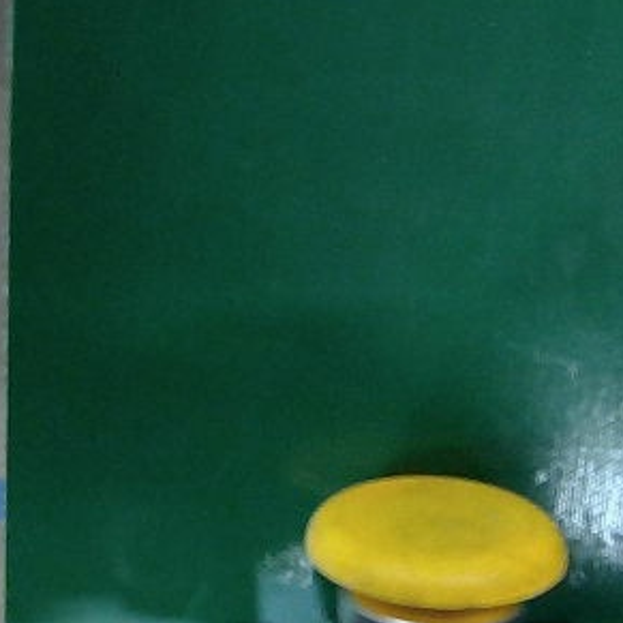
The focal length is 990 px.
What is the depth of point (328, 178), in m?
0.149
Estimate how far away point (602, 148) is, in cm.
15.4
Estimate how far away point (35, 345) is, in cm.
15.1
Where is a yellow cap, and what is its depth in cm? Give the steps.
Location: (452, 551)
Edge pixels: (311, 520), (559, 579)
Apparent size = √((559 − 311)² + (579 − 520)²) = 255 px
Physical size ≈ 3.8 cm
Distance = focal length × physical size ÷ apparent size = 990 × 3.8 ÷ 255 = 14.8 cm
